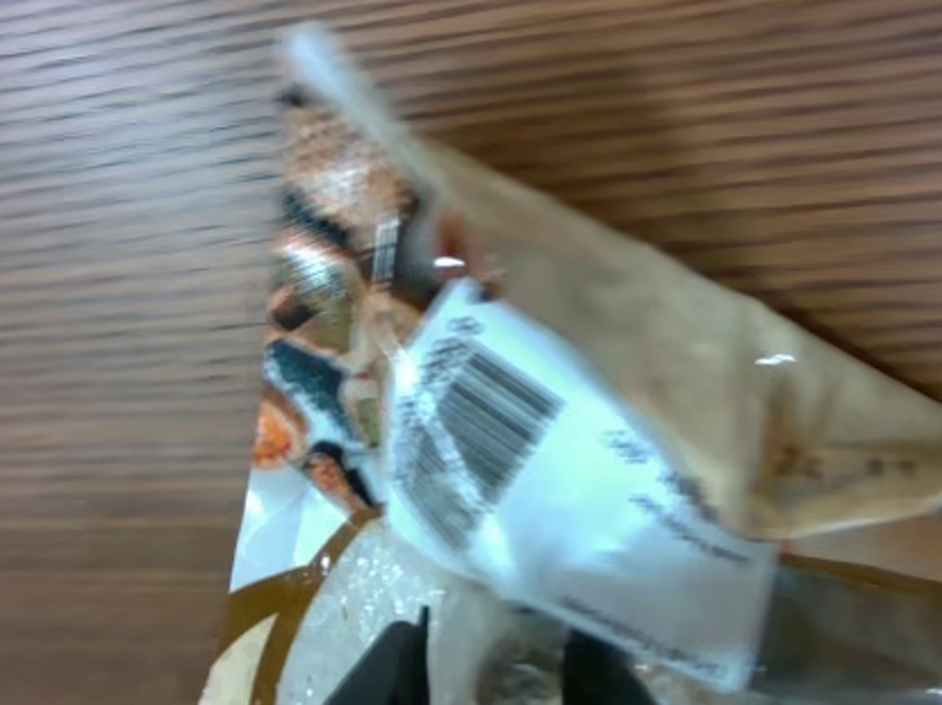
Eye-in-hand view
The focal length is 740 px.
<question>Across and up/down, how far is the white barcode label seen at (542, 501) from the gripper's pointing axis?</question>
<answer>right 0.6 cm / up 2.0 cm</answer>
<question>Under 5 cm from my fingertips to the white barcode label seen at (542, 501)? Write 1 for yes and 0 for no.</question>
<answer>1</answer>
